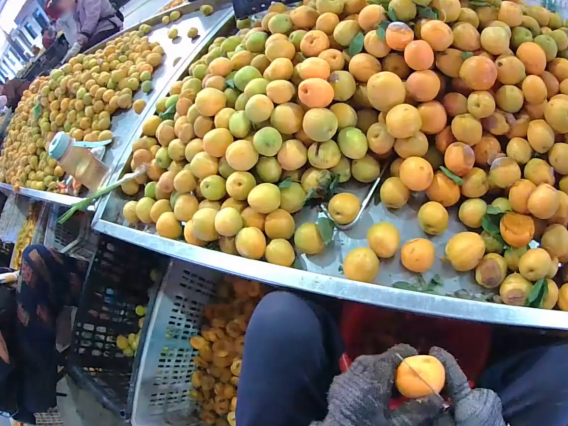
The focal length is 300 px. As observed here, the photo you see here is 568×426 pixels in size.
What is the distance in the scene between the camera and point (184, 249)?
1.533 feet

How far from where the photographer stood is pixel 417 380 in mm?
216

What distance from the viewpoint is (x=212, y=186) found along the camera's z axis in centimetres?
48.3

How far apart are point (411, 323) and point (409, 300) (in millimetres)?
492

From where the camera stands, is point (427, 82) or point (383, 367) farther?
point (427, 82)

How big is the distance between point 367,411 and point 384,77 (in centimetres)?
41.9

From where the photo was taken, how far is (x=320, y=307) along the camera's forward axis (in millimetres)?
398

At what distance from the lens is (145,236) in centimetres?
50.6

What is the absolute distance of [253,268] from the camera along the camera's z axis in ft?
1.372

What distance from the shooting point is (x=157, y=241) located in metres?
0.495

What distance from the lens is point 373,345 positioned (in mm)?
730

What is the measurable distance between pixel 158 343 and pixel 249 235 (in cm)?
45.8

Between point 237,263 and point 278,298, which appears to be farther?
point 237,263

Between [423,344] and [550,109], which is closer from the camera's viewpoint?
[550,109]

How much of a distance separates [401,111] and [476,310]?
0.945 feet

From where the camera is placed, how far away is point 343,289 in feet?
1.177

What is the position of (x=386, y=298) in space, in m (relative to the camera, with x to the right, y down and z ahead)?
(0.123, 0.105, 0.335)

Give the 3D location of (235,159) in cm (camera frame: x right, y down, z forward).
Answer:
(-7.8, -8.4, 45.7)

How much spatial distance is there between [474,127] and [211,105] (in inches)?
16.88

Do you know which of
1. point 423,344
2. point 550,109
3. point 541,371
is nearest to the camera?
point 541,371

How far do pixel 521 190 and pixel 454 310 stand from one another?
7.65 inches

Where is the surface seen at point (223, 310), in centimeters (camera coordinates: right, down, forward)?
(-18.2, 27.0, 80.6)

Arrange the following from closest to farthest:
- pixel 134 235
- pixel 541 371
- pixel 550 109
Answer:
pixel 541 371, pixel 550 109, pixel 134 235
